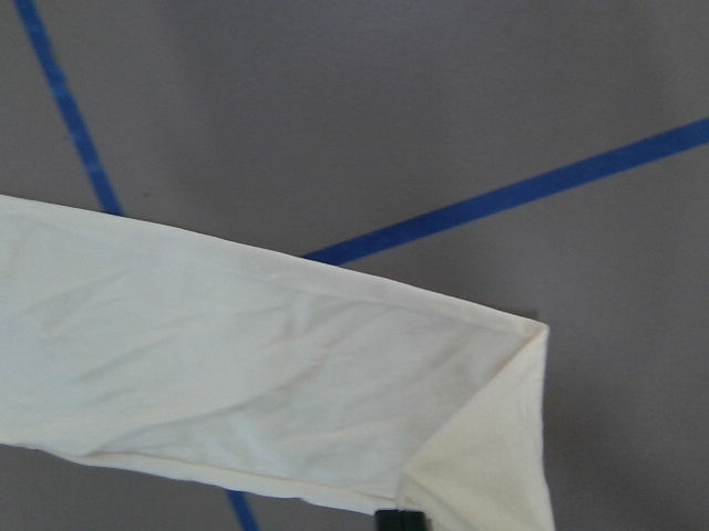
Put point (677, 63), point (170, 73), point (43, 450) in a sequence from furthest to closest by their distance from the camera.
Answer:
1. point (43, 450)
2. point (170, 73)
3. point (677, 63)

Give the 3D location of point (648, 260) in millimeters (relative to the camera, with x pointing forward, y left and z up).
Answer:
(228, -130, 2)

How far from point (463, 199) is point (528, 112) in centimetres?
4.7

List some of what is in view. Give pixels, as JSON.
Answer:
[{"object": "folded cuff", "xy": [487, 420]}]

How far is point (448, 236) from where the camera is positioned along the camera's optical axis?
0.792ft

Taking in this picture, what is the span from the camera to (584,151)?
22.4 centimetres

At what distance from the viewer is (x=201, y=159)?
25.5 centimetres

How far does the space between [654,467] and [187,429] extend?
0.774 feet

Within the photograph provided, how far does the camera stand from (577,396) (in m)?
0.246

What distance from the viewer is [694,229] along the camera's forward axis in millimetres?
223

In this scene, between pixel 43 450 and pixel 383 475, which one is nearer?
pixel 383 475

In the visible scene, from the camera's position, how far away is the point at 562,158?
22.6 cm

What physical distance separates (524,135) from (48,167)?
0.241 metres

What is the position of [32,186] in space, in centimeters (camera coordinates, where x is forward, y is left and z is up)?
(27.3, 17.3, 4.1)

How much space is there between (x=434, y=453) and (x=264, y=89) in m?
0.189

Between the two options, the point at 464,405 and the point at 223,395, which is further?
the point at 223,395

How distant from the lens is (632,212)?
0.740ft

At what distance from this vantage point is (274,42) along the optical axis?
0.238m
